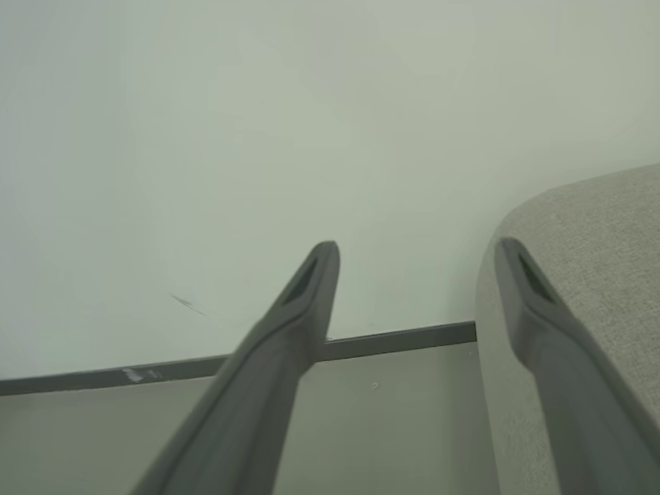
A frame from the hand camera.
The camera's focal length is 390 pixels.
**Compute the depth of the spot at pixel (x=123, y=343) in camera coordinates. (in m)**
0.766 m

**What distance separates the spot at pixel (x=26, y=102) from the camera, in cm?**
49.5 cm

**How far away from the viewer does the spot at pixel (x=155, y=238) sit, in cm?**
59.4 cm

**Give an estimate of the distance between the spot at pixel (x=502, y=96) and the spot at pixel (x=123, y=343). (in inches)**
29.1 in

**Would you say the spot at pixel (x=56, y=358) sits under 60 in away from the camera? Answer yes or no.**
yes

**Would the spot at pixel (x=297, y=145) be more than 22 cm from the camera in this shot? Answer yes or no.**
yes

